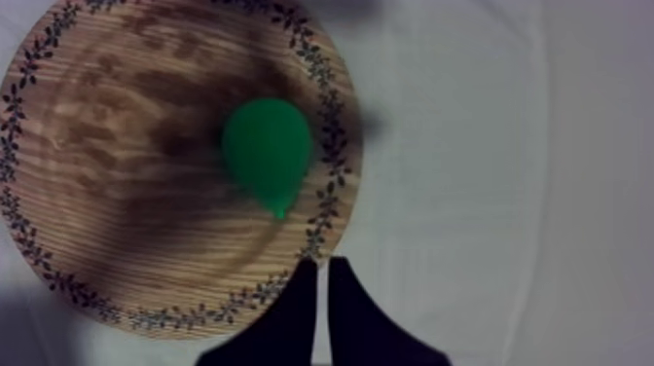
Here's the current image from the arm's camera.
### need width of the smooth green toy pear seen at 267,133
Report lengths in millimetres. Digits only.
62

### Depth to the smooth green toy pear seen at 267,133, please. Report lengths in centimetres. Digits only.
23.6

